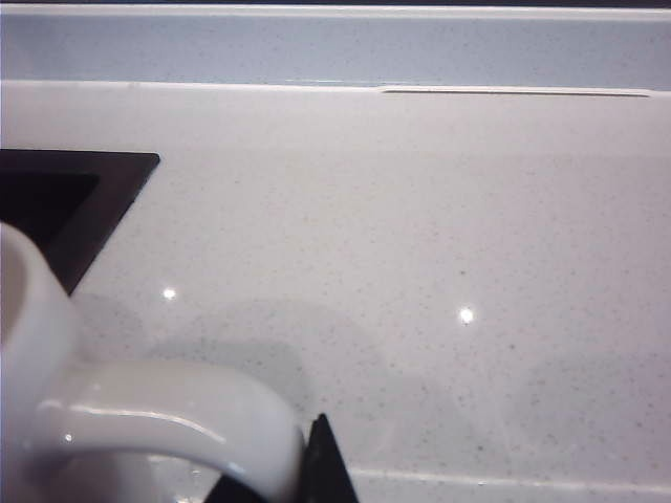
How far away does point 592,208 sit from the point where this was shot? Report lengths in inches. about 10.1 inches
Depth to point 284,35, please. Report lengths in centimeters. about 34.0 centimeters
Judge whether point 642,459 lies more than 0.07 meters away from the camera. yep
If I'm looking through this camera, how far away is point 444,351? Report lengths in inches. about 7.4 inches
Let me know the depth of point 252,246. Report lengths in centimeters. about 23.7 centimeters
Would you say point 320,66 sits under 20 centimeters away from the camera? nope
